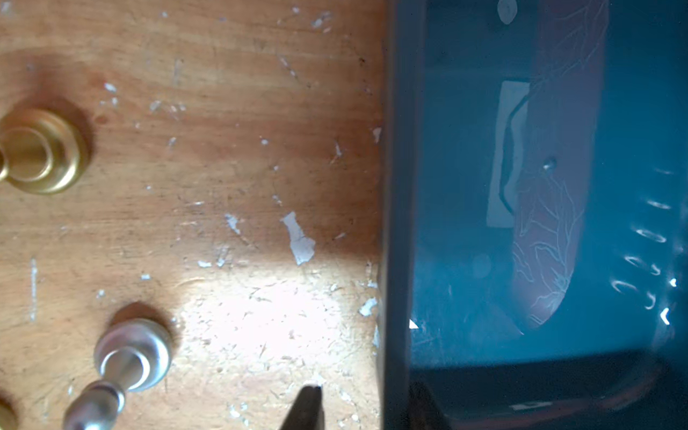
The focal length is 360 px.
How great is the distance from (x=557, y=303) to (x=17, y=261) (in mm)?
208

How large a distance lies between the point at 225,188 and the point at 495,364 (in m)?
0.131

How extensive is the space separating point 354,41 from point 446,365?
5.01 inches

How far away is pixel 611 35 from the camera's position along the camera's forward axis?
12.9 centimetres

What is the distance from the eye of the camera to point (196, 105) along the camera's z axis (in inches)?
5.03

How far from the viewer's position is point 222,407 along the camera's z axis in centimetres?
15.6

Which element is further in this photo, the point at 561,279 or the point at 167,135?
the point at 561,279

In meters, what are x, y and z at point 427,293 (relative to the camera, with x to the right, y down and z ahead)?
(0.034, 0.029, 0.146)

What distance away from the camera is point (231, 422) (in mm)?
158

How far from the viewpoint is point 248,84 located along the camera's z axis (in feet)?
0.419

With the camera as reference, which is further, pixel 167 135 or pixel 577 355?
pixel 577 355

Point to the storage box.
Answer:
[393,163]

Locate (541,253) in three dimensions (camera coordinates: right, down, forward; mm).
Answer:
(82, 15, 147)

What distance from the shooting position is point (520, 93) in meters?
0.131

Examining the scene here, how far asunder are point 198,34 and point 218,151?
0.037 meters

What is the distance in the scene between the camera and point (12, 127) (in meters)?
0.112

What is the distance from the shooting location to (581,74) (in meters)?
0.131
